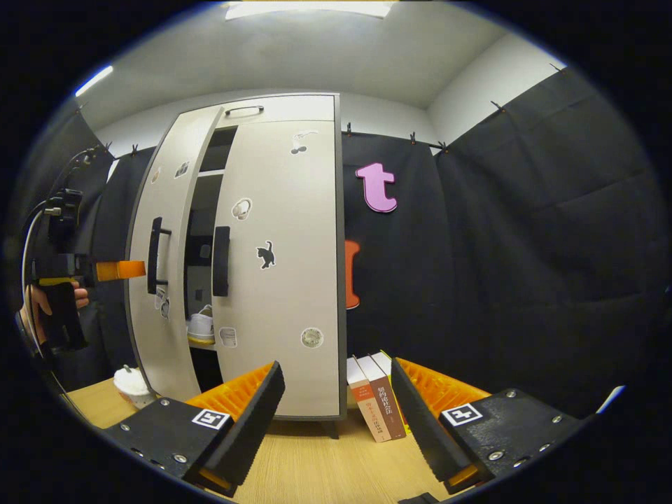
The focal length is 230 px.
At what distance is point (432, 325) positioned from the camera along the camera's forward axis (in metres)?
0.913

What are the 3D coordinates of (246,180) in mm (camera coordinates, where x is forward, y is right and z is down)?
(442, -195, -178)

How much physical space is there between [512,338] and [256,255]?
92.5cm

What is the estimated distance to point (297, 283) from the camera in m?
0.422

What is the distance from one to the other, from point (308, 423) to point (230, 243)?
1.976 ft

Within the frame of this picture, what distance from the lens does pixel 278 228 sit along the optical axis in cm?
43.3

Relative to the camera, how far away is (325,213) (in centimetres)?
45.0

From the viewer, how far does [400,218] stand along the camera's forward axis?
1.014m

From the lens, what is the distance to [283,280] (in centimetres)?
41.9

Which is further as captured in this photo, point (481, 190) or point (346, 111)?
point (346, 111)

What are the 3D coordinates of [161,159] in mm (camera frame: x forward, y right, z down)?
(433, -490, -302)

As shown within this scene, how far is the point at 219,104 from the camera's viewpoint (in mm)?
493

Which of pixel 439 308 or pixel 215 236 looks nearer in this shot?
pixel 215 236

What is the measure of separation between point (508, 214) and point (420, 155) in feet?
2.135

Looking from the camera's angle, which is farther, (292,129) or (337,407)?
(292,129)

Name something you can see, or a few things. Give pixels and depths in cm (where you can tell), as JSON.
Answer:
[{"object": "shoe cabinet", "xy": [276, 113], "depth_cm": 49.5}, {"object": "wooden tabletop", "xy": [318, 462]}]

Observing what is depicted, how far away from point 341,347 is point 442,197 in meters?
0.995

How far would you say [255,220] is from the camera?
1.409ft
